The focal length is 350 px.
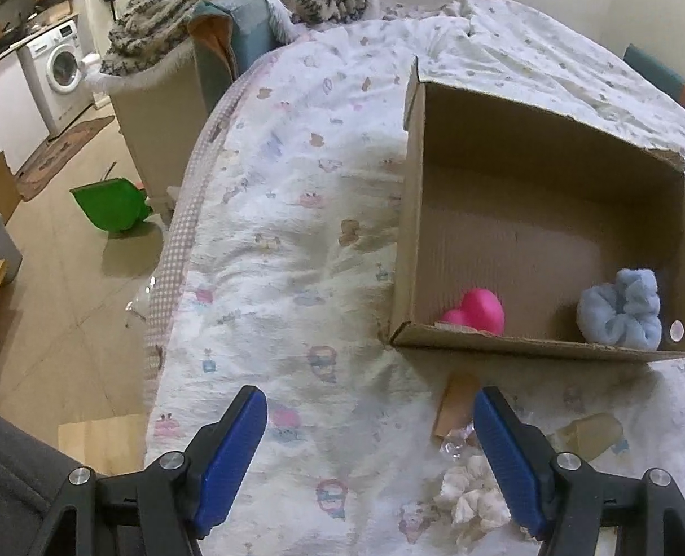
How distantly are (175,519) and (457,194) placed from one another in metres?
0.319

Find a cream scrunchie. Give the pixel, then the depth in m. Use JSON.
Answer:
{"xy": [470, 498], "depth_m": 0.166}

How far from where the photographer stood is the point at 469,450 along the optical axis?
0.199 metres

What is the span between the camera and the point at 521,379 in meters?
0.235

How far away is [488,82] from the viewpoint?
643 mm

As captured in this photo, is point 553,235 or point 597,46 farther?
point 597,46

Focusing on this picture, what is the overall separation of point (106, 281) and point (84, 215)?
0.457 m

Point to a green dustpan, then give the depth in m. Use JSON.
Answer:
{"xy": [112, 204], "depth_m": 0.904}

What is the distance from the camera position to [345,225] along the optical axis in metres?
0.325

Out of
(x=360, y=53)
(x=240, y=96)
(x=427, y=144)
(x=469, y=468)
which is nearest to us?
(x=469, y=468)

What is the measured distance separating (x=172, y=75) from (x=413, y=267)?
2.191 feet

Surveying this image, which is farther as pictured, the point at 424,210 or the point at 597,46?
the point at 597,46

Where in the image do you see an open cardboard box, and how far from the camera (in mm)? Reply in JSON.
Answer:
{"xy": [555, 151], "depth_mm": 253}

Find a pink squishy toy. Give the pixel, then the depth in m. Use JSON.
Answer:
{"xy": [476, 312], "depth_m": 0.232}

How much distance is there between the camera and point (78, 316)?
843mm

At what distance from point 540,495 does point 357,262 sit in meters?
0.256

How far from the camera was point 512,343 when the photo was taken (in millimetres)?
182

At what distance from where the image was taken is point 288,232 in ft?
1.035

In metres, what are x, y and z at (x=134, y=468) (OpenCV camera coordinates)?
(-0.380, 0.329, 0.469)

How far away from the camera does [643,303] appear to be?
195 millimetres

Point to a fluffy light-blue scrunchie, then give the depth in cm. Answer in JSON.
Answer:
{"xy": [623, 309], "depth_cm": 21.5}

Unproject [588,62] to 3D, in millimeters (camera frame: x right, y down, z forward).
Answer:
(833, -778, 811)
